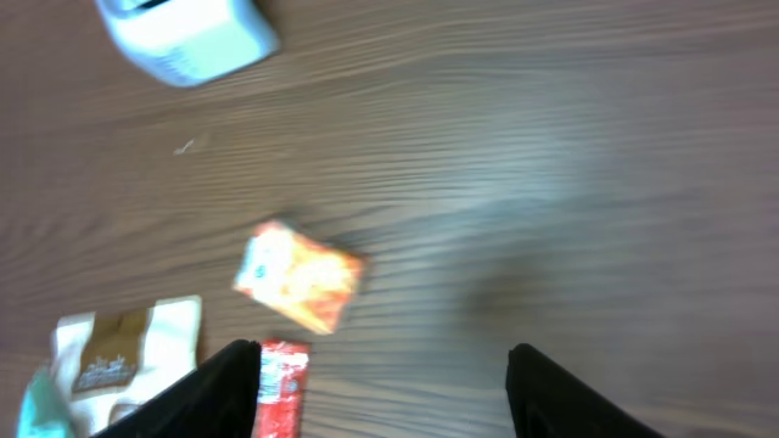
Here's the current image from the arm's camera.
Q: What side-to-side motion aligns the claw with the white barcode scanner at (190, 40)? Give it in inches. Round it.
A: left: 5 inches
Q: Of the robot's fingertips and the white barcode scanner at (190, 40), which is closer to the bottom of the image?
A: the robot's fingertips
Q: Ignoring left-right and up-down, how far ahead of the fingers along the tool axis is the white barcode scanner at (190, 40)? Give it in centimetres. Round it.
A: ~22 centimetres
